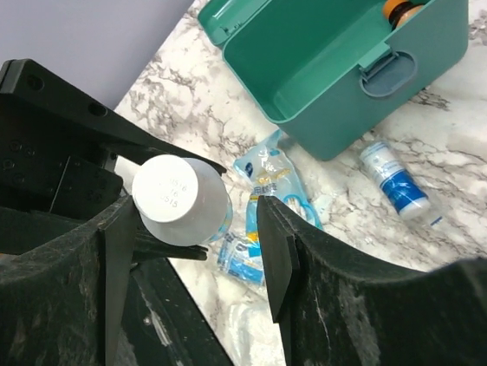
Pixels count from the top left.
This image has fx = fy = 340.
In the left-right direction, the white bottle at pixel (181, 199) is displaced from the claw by 0.6 cm to the left.
